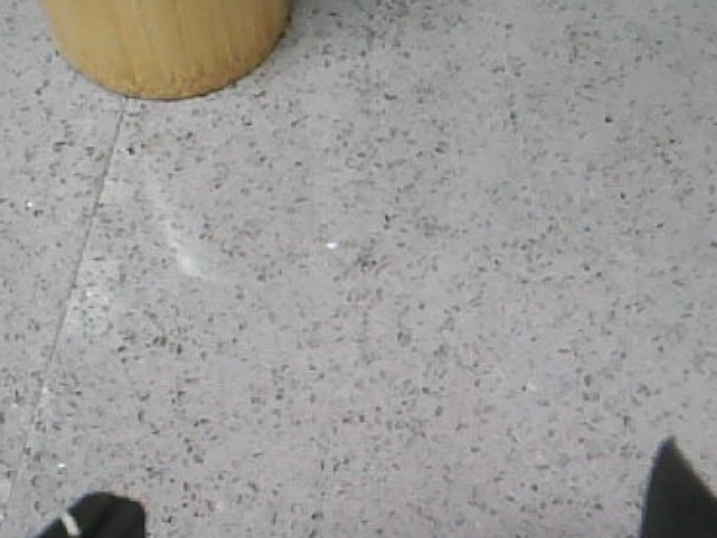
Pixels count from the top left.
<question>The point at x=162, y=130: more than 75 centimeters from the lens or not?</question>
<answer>No</answer>
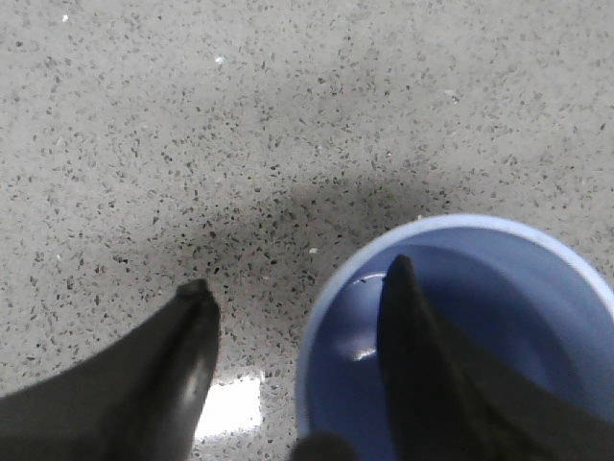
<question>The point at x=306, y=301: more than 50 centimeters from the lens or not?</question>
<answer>No</answer>
